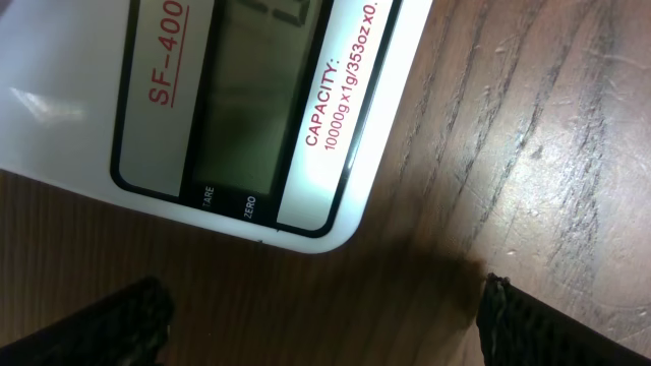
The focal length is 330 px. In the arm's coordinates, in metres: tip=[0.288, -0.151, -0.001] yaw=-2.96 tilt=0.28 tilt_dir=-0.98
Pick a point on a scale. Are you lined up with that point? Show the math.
Scale: pixel (197, 110)
Going straight down, the gripper lands at: (328, 282)
Error right in the picture ≈ -0.029 m
Error up in the picture ≈ 0.053 m
Picture right, in the arm's axes = (cos(yaw), sin(yaw)) = (cos(-2.96), sin(-2.96)) = (-0.984, -0.181)
Picture up, in the arm's axes = (-sin(yaw), cos(yaw)) = (0.181, -0.984)
Move = error right · picture right + error up · picture up = -0.029 · (-0.984, -0.181) + 0.053 · (0.181, -0.984) = (0.038, -0.047) m
Goal = tip + move = (0.288, -0.151) + (0.038, -0.047) = (0.326, -0.198) m
Length of the move = √(0.038² + (-0.047)²) = 0.060 m
Lined up (within 0.02 m)? 0.060 ≥ 0.02, so no
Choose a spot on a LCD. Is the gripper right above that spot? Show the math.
LCD: pixel (268, 28)
Going straight down, the gripper lands at: (328, 282)
Error right in the picture ≈ -0.011 m
Error up in the picture ≈ 0.071 m
Picture right, in the arm's axes = (cos(yaw), sin(yaw)) = (cos(-2.96), sin(-2.96)) = (-0.984, -0.181)
Picture up, in the arm's axes = (-sin(yaw), cos(yaw)) = (0.181, -0.984)
Move = error right · picture right + error up · picture up = -0.011 · (-0.984, -0.181) + 0.071 · (0.181, -0.984) = (0.024, -0.068) m
Goal = tip + move = (0.288, -0.151) + (0.024, -0.068) = (0.312, -0.219) m
Length of the move = √(0.024² + (-0.068)²) = 0.072 m
Lined up (within 0.02 m)? 0.072 ≥ 0.02, so no
